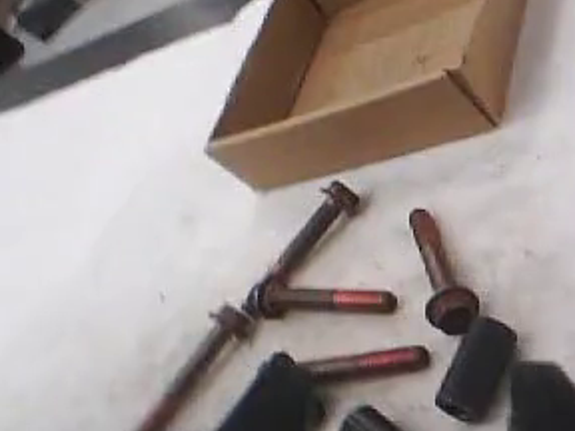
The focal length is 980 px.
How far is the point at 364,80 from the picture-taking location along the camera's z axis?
51.6 centimetres

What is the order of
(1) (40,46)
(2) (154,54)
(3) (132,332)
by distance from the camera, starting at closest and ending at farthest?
(3) (132,332) < (2) (154,54) < (1) (40,46)

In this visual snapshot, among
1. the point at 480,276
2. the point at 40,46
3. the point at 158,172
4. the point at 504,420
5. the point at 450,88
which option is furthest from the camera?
the point at 40,46

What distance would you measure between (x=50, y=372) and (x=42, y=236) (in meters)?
0.14

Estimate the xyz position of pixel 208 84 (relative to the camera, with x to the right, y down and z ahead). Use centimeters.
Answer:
(-5.0, -8.4, 63.4)

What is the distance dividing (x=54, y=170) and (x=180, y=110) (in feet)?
0.39

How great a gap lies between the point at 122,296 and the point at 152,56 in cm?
24.7

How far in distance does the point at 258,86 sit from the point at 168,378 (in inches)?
6.66

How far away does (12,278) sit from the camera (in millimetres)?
633

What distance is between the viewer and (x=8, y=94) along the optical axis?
2.887 ft

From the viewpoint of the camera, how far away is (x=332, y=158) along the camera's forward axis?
1.555 ft

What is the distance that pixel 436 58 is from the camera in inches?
19.15

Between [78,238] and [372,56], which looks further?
[78,238]

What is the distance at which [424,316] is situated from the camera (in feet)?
1.24

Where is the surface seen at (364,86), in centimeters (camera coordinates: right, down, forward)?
(4.0, -6.8, 51.2)

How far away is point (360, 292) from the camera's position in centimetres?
40.2

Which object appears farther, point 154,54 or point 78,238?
point 154,54

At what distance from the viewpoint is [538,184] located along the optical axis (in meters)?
0.38

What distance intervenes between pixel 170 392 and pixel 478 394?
0.544 ft

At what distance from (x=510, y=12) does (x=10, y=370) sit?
0.33 m

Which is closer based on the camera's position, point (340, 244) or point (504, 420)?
point (504, 420)

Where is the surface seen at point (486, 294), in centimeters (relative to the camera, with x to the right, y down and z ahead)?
(7.5, 3.0, 36.5)

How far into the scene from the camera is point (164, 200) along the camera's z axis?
57.2 cm
